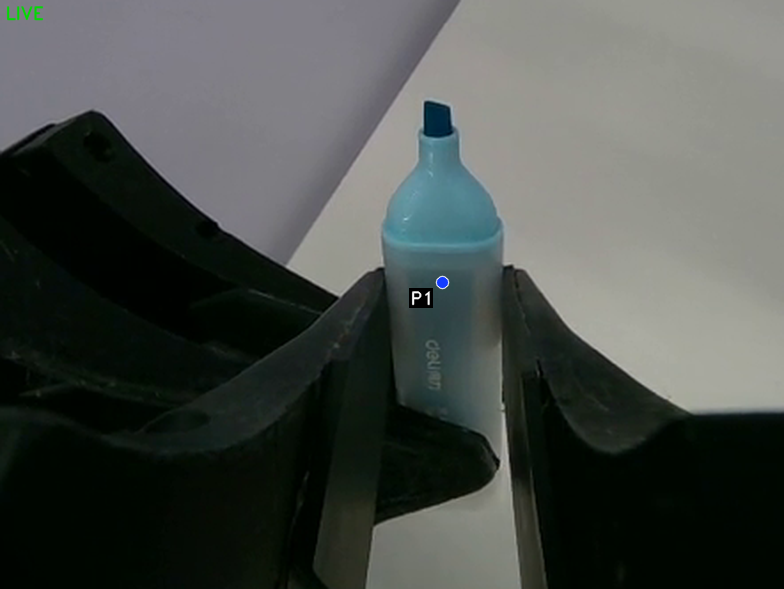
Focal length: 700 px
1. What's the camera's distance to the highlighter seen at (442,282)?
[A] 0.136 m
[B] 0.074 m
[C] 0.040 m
A
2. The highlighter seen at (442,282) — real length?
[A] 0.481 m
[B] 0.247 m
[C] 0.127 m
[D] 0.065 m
D
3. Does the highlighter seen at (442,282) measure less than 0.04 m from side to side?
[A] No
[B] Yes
B
